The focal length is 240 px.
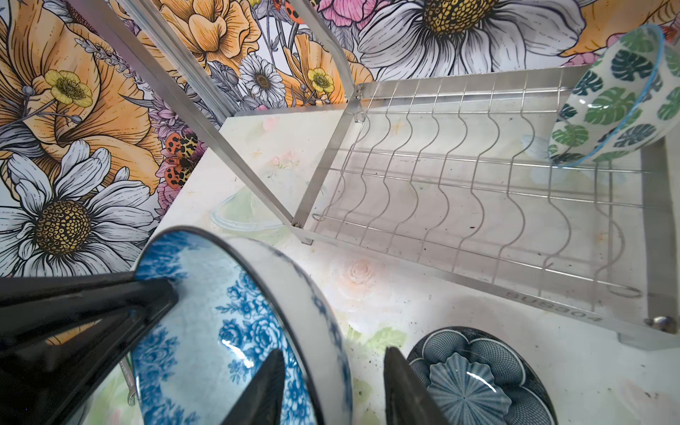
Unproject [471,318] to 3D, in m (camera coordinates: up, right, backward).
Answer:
(-0.102, 0.161, -0.276)

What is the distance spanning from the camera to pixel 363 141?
18.11 inches

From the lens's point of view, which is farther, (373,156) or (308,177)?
(308,177)

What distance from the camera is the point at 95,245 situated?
20.99 inches

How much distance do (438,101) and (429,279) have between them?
283 millimetres

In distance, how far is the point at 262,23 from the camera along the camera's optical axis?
0.476 meters

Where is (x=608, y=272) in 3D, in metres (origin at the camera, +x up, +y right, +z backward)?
(-0.046, 0.289, -0.249)

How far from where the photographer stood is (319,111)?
1.831 feet

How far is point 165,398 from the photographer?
125 mm

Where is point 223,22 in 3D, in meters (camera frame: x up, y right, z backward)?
(0.404, -0.234, -0.506)

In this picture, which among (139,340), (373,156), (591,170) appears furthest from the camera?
(373,156)

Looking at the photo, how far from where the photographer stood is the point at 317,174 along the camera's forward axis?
0.378 m

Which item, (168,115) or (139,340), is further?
(168,115)

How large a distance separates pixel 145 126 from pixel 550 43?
0.804 meters

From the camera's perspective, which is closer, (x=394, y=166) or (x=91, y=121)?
(x=394, y=166)

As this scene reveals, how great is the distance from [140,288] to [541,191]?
1.353ft

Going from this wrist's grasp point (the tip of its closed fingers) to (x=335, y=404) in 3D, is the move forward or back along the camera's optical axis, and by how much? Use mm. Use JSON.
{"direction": "back", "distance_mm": 22}

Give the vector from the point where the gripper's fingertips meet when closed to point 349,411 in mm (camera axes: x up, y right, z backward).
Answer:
(-9, 6, 13)

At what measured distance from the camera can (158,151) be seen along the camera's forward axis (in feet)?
2.001

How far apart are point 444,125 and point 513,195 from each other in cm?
15.9

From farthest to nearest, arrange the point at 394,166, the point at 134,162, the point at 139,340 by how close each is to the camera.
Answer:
the point at 134,162 > the point at 394,166 > the point at 139,340

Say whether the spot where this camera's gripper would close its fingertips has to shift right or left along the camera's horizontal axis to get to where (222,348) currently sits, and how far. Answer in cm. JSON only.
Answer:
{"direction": "left", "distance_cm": 6.2}

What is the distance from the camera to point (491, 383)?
0.232 meters

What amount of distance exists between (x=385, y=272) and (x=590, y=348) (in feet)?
0.694

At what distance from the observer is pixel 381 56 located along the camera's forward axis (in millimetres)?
446

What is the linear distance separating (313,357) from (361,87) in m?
0.466

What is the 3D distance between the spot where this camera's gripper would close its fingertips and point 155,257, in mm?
85
